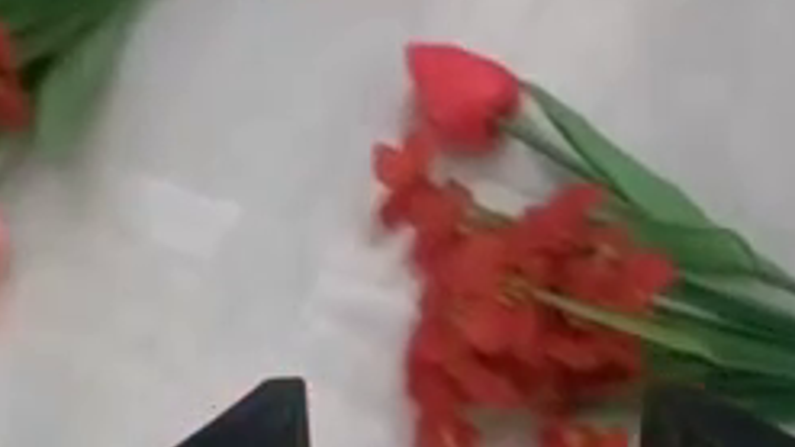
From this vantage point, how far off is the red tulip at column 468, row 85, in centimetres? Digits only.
36
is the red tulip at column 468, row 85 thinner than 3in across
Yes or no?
yes
